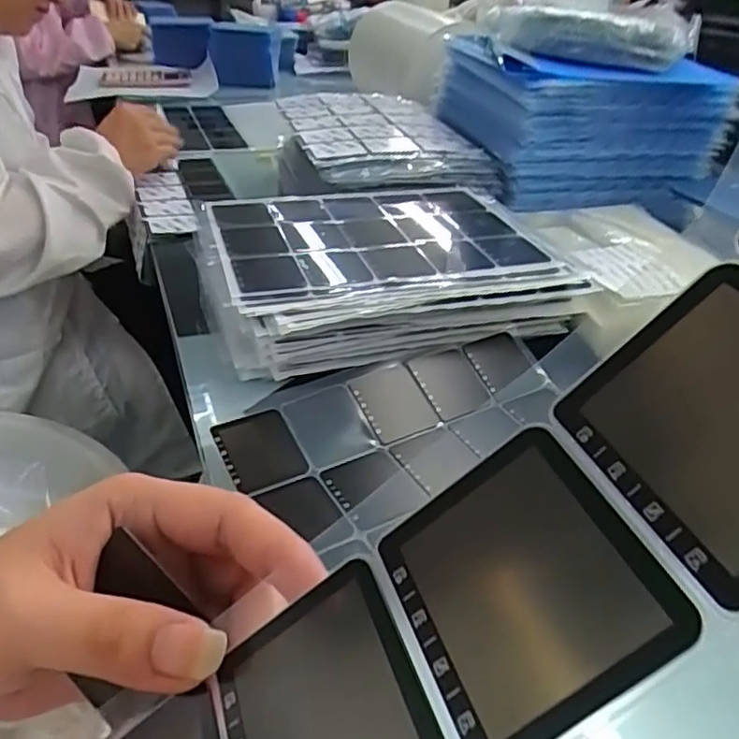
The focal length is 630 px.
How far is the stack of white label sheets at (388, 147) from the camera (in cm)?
76.2
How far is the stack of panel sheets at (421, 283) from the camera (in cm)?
57.4
